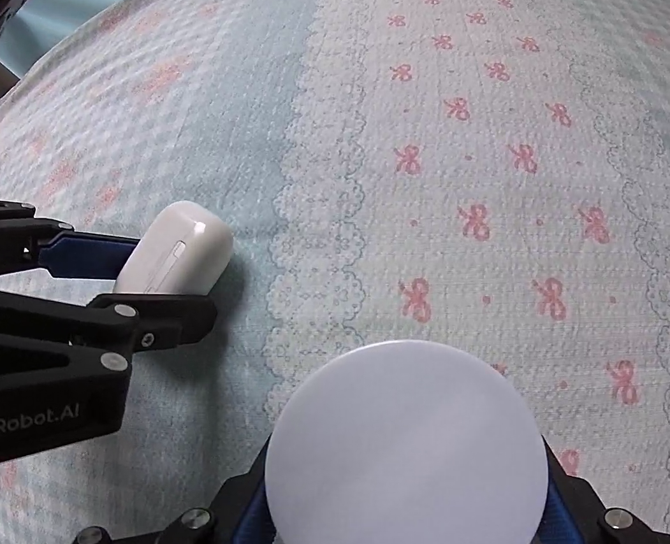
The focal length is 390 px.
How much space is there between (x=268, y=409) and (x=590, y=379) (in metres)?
0.115

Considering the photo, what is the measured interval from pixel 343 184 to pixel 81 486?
0.189m

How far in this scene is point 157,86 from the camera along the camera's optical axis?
9.59 inches

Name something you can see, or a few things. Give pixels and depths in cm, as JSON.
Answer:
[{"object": "white lid", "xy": [407, 476], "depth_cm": 7.8}]

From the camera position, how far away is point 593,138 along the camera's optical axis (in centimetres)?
14.3

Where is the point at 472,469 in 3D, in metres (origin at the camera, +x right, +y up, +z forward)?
(0.030, -0.044, 0.075)

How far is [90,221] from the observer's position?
203 mm

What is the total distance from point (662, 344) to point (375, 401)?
0.358 feet

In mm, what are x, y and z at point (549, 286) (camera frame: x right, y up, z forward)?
(75, -3, 124)

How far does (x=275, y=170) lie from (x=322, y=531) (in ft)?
0.483

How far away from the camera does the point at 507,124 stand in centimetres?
15.5

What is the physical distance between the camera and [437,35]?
0.634 ft

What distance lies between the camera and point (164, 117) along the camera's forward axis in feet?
0.725

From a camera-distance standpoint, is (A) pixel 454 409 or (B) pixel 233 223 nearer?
(A) pixel 454 409

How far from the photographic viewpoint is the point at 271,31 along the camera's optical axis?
0.772ft

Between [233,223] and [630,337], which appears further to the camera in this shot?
[233,223]

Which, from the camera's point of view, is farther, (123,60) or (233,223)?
(123,60)

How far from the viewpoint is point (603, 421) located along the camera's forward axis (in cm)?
10.1
